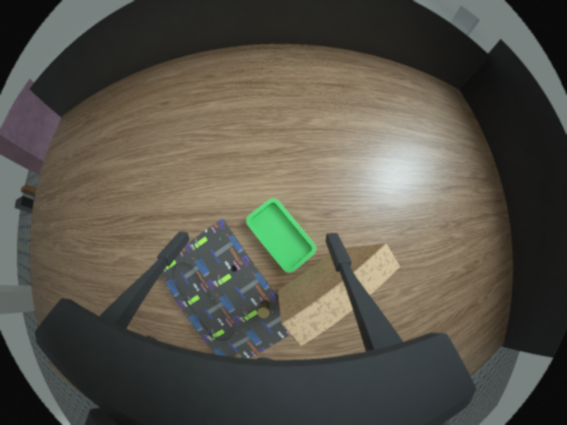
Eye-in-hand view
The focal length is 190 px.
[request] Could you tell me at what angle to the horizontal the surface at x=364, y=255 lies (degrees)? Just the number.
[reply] 90
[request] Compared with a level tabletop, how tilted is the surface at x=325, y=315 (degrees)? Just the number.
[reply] 0
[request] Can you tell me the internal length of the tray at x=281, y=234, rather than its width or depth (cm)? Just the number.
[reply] 8.8
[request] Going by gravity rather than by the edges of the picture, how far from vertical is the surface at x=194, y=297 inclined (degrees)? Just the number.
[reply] 90
